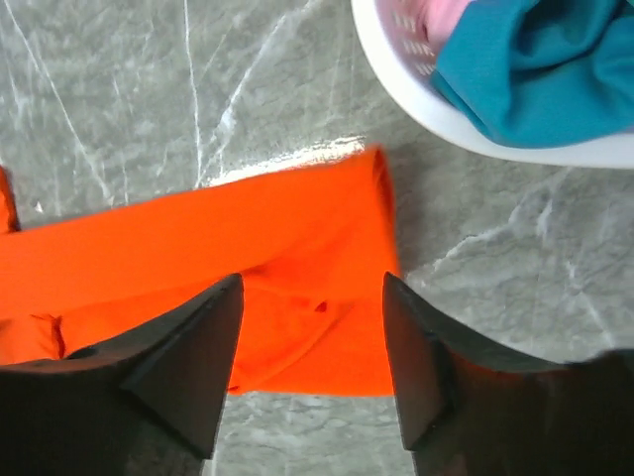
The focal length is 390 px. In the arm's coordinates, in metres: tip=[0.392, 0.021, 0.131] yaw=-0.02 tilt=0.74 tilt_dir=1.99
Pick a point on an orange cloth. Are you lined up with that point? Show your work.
Orange cloth: pixel (307, 233)
Going straight down, the gripper lands at: (374, 236)
Gap right in the image ≈ -0.043 m
Gap up in the image ≈ -0.001 m
Image right, in the arm's axes = (cos(yaw), sin(yaw)) = (cos(-0.02), sin(-0.02)) = (1.000, -0.020)
Image up, in the arm's axes = (-sin(yaw), cos(yaw)) = (0.020, 1.000)
Move = gap right × image right + gap up × image up = -0.043 × (1.000, -0.020) + (-0.001) × (0.020, 1.000) = (-0.043, 0.000) m
Goal = tip + move = (0.392, 0.021) + (-0.043, 0.000) = (0.349, 0.021) m
Length of the move = √((-0.043)² + 0.000²) = 0.043 m
Lined up (within 0.02 m)? 0.043 ≥ 0.02, so no
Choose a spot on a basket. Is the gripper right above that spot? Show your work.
Basket: pixel (401, 59)
Going straight down, the gripper lands at: (374, 236)
Gap right in the image ≈ 0.026 m
Gap up in the image ≈ 0.085 m
Image right, in the arm's axes = (cos(yaw), sin(yaw)) = (cos(-0.02), sin(-0.02)) = (1.000, -0.020)
Image up, in the arm's axes = (-sin(yaw), cos(yaw)) = (0.020, 1.000)
Move = gap right × image right + gap up × image up = 0.026 × (1.000, -0.020) + 0.085 × (0.020, 1.000) = (0.028, 0.084) m
Goal = tip + move = (0.392, 0.021) + (0.028, 0.084) = (0.420, 0.105) m
Length of the move = √(0.028² + 0.084²) = 0.089 m
Lined up (within 0.02 m)? 0.089 ≥ 0.02, so no
